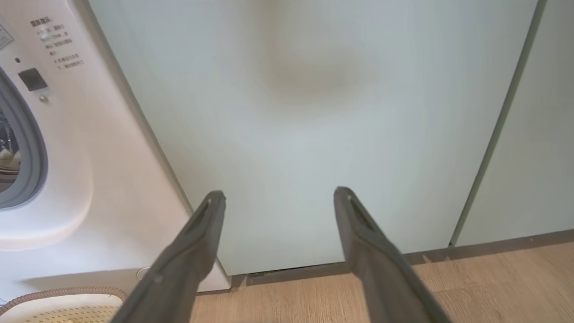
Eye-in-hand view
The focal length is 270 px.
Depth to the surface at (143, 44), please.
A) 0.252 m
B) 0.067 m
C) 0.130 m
A)
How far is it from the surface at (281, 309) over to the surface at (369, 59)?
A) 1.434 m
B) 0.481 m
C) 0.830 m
B)
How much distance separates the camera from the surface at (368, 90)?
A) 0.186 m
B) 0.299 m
B)
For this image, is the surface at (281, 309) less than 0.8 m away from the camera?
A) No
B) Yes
B)
